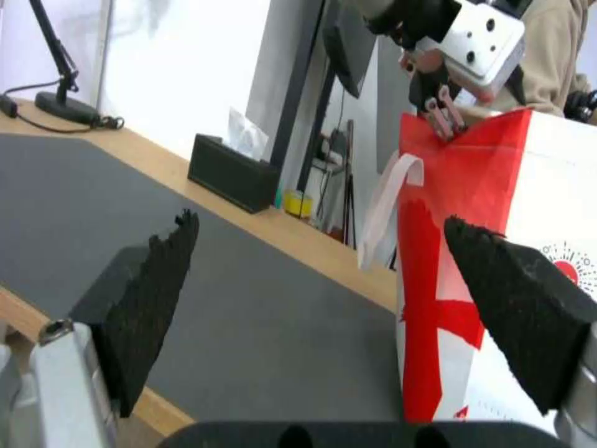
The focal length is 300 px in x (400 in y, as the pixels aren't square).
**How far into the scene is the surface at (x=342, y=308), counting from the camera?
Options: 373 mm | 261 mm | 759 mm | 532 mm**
532 mm

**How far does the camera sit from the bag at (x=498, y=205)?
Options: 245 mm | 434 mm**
245 mm

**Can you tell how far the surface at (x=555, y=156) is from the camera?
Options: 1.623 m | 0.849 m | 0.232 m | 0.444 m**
0.232 m

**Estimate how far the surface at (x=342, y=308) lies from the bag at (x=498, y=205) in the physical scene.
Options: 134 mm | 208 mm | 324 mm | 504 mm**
324 mm

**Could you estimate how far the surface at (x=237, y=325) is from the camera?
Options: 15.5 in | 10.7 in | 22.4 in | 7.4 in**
15.5 in

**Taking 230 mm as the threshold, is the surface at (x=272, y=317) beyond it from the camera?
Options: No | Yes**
Yes

